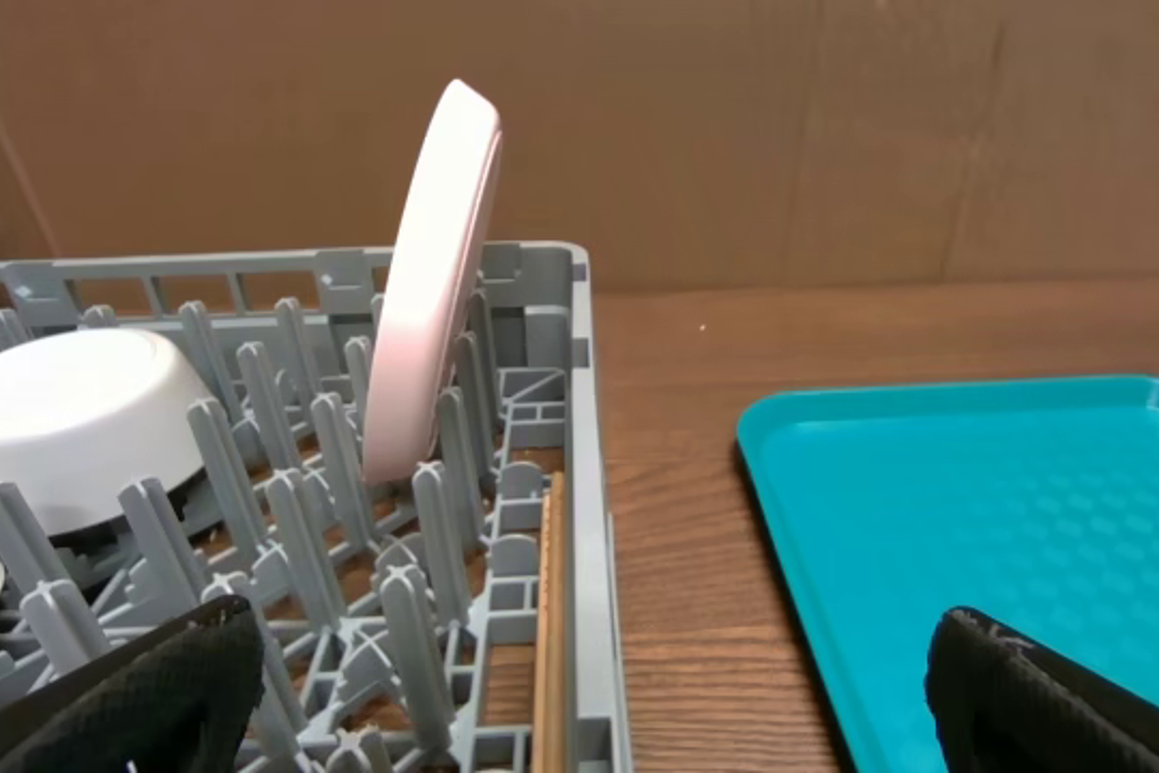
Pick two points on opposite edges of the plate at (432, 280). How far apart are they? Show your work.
Real size ~ 15.4 cm
Edges: (385, 482), (474, 91)
Apparent size = sqrt((474 - 385)**2 + (482 - 91)**2) = 401 px
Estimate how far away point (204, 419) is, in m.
0.287
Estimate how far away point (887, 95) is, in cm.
53.7
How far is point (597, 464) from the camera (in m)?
0.226
